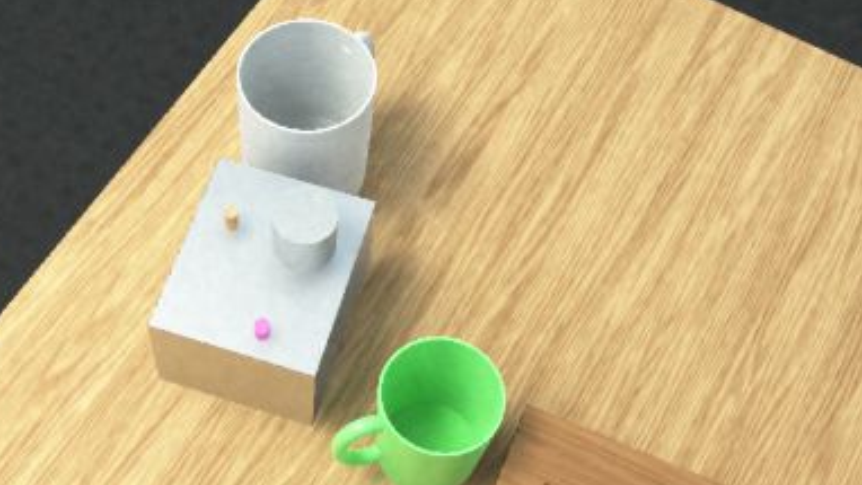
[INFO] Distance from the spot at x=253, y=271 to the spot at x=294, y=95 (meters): 0.174
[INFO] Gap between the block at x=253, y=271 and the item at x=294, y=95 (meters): 0.014
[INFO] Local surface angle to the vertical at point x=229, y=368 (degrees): 0
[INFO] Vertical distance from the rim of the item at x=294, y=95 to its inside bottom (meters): 0.103
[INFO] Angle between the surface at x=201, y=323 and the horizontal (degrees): 0
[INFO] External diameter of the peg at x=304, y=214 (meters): 0.039
